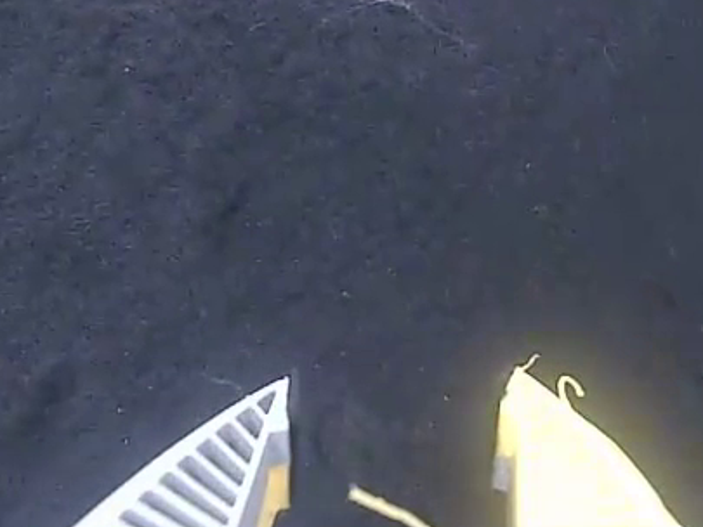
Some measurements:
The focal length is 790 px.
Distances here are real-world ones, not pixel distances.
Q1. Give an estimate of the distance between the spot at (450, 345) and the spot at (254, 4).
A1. ~0.128 meters.

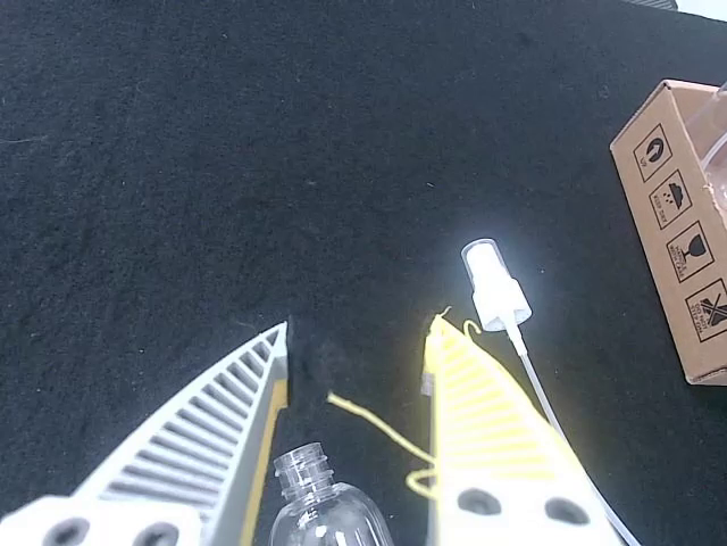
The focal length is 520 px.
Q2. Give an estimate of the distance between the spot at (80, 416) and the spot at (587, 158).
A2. ~0.303 meters.

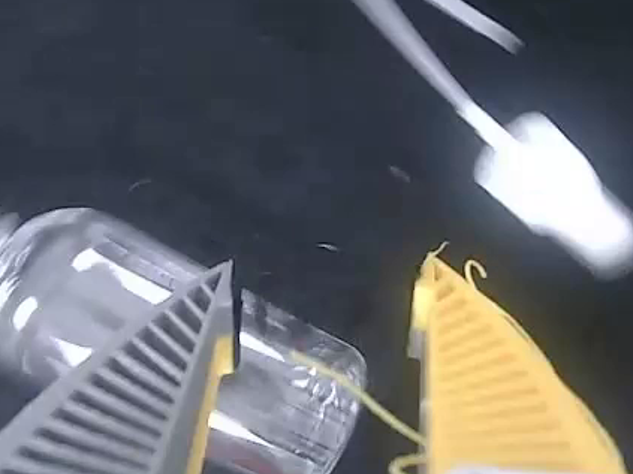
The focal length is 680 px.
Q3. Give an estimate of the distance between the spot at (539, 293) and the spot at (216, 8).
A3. ~0.122 meters.

